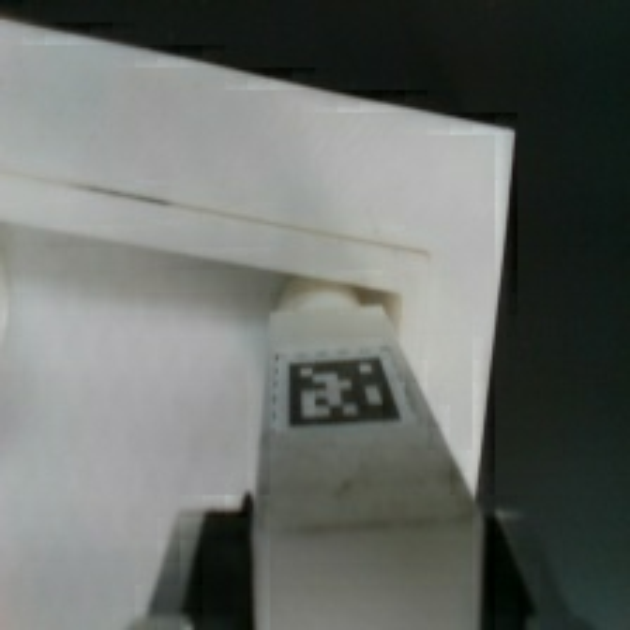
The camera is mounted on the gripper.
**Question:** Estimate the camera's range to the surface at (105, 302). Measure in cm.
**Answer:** 14.6 cm.

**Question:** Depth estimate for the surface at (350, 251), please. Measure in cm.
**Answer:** 12.3 cm.

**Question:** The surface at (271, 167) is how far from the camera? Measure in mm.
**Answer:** 118 mm.

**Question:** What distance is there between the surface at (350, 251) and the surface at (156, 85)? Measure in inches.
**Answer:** 2.2 in.

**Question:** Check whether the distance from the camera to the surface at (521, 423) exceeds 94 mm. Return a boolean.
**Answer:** True

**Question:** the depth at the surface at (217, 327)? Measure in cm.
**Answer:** 15.0 cm.

